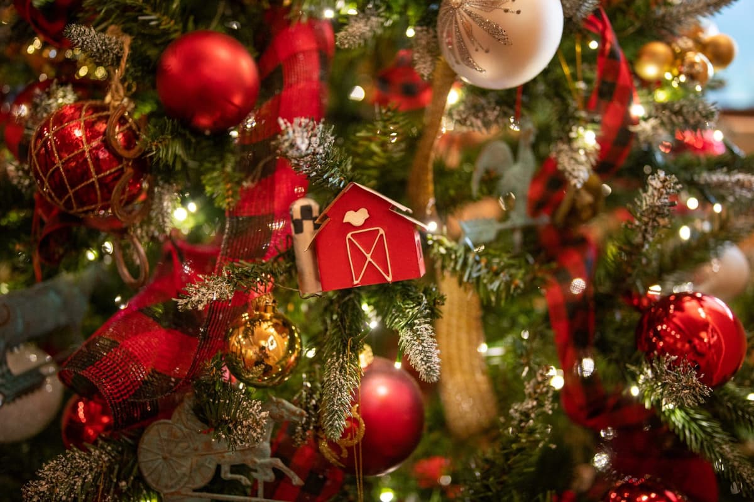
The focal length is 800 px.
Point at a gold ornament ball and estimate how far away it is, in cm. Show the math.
Position in the image: (262, 348)
Edges: (251, 385), (274, 303)
Size in pixels = sqrt((274 - 251)^2 + (385 - 303)^2) = 85 px
Physical size: about 6.5 cm
Distance from the camera = focal length * physical size / size in pixels = 800 * 6.5 / 85 = 61.2 cm
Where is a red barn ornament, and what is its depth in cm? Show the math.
Position in the image: (366, 240)
Edges: (314, 235), (420, 246)
Size in pixels = sqrt((420 - 314)^2 + (246 - 235)^2) = 107 px
Physical size: about 7.8 cm
Distance from the camera = focal length * physical size / size in pixels = 800 * 7.8 / 107 = 58.3 cm
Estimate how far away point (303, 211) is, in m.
0.611
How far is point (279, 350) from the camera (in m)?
0.612
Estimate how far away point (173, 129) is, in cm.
65.7
